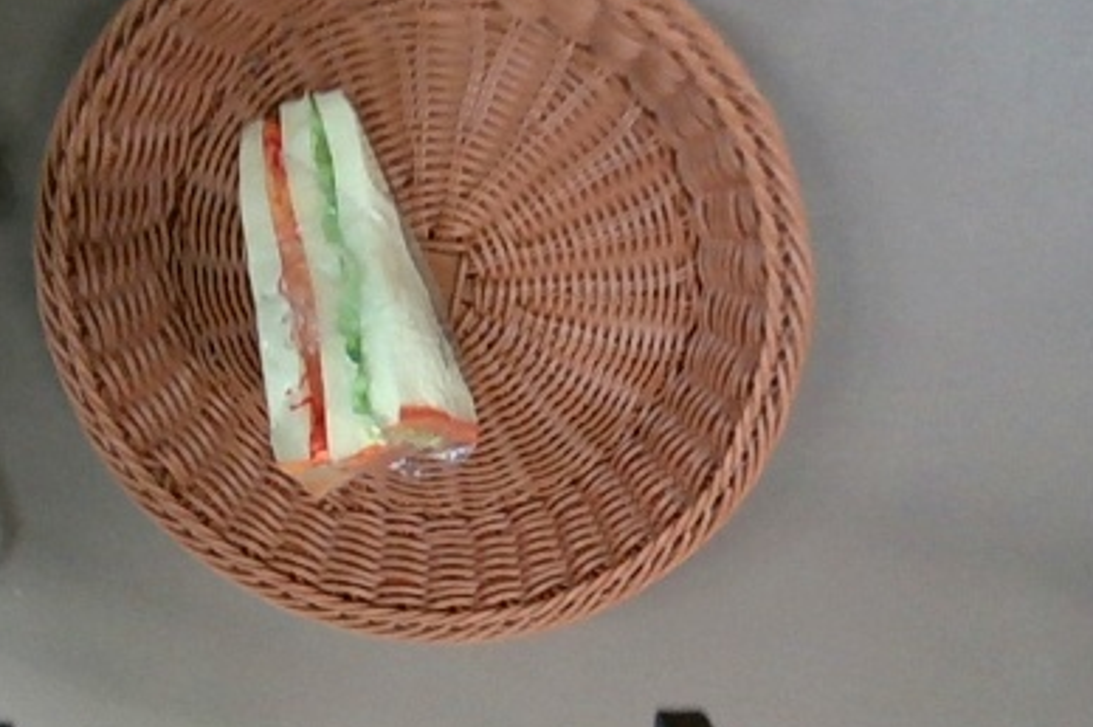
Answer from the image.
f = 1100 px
[request] If the sandwich and the basket at (626,288) were moved into a crowded drawer, which would need the larger clear patch, the basket at (626,288) or the sandwich?
[reply] the basket
[request] Would you advise leaving a smaller empty area for the sandwich than for the basket at (626,288) on a desk?
[reply] yes
